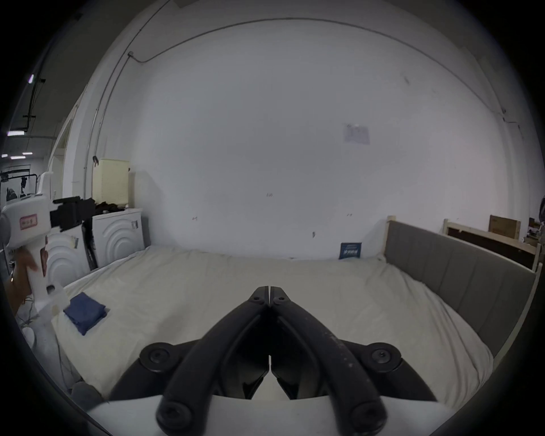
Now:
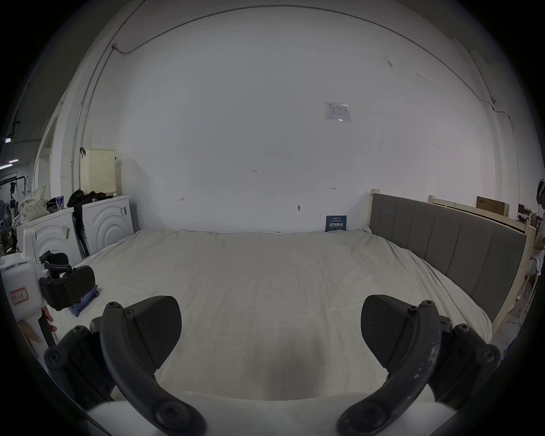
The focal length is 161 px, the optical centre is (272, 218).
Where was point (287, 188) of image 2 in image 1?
[303, 213]
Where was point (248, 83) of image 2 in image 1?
[267, 101]
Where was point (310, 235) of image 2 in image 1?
[324, 264]
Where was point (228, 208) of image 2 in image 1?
[240, 230]
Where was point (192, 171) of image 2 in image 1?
[206, 189]
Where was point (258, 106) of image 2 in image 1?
[276, 125]
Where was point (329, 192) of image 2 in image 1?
[345, 219]
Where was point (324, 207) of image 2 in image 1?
[339, 234]
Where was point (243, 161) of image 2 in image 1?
[259, 183]
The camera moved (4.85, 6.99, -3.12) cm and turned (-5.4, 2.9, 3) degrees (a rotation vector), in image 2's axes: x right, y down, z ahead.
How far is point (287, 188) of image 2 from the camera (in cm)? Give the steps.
In image 1: (303, 213)
Lens distortion: small
Corrected for the turn = (303, 213) rotated by (5.4, -2.9, -3) degrees = (294, 196)
Parallax in y = 196 - 188 = 8 px, too small to triangulate
Estimated depth ≈ 119.2 cm
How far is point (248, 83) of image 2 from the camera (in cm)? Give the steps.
In image 1: (267, 101)
Lens distortion: too large to triangulate
Estimated depth ≈ 100.4 cm
